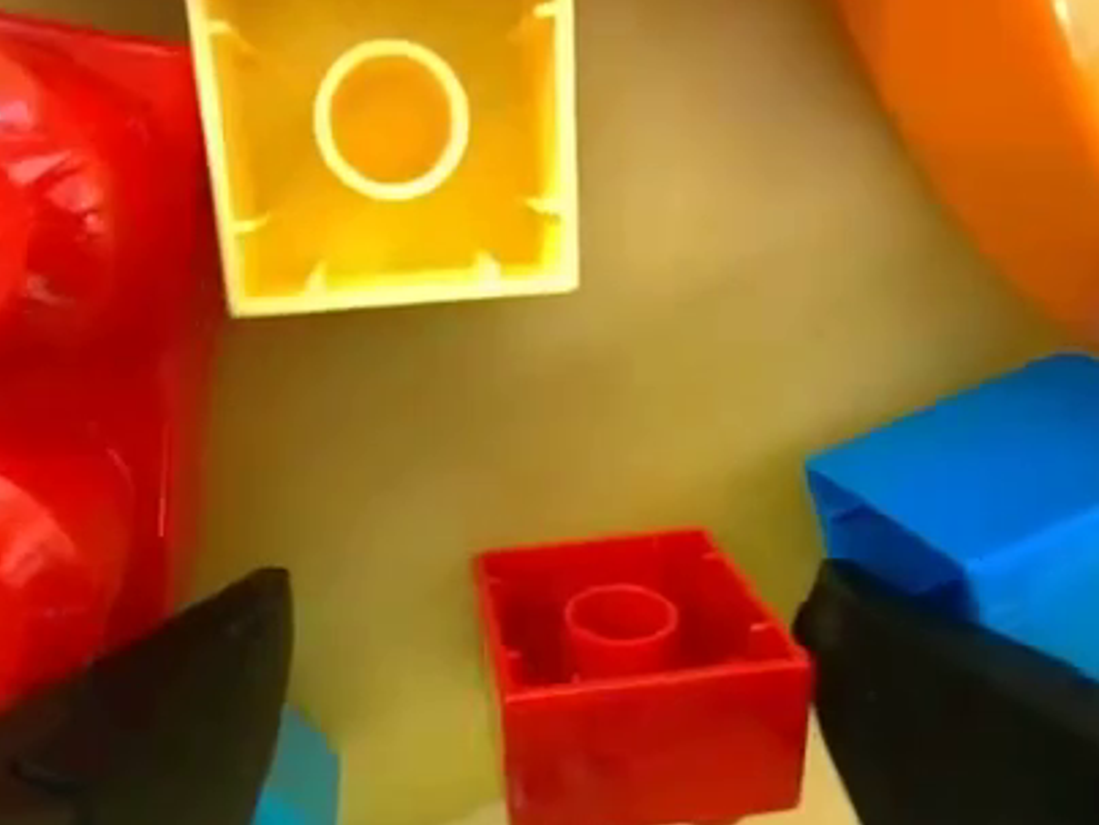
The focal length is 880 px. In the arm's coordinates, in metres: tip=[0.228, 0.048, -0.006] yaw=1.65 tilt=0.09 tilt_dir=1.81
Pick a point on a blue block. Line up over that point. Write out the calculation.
Blue block: at (1084, 507)
Where the gripper would land: (545, 600)
Error right in the picture ≈ 0.047 m
Error up in the picture ≈ 0.021 m
Picture right, in the arm's axes = (cos(yaw), sin(yaw)) = (cos(1.65), sin(1.65)) = (-0.079, 0.997)
Picture up, in the arm's axes = (-sin(yaw), cos(yaw)) = (-0.997, -0.079)
Move = error right * picture right + error up * picture up = 0.047 * (-0.079, 0.997) + 0.021 * (-0.997, -0.079) = (-0.025, 0.045) m
Goal = tip + move = (0.228, 0.048) + (-0.025, 0.045) = (0.203, 0.093) m
Length of the move = sqrt((-0.025)^2 + 0.045^2) = 0.051 m
Lined up already (within 0.02 m)? 0.051 >= 0.02, so no
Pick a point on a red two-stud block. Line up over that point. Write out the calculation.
Red two-stud block: at (654, 673)
Where the gripper would land: (545, 600)
Error right in the picture ≈ 0.007 m
Error up in the picture ≈ 0.002 m
Picture right, in the arm's axes = (cos(yaw), sin(yaw)) = (cos(1.65), sin(1.65)) = (-0.079, 0.997)
Picture up, in the arm's axes = (-sin(yaw), cos(yaw)) = (-0.997, -0.079)
Move = error right * picture right + error up * picture up = 0.007 * (-0.079, 0.997) + 0.002 * (-0.997, -0.079) = (-0.003, 0.007) m
Goal = tip + move = (0.228, 0.048) + (-0.003, 0.007) = (0.225, 0.055) m
Length of the move = sqrt((-0.003)^2 + 0.007^2) = 0.008 m
Lined up already (within 0.02 m)? 0.008 < 0.02, so yes
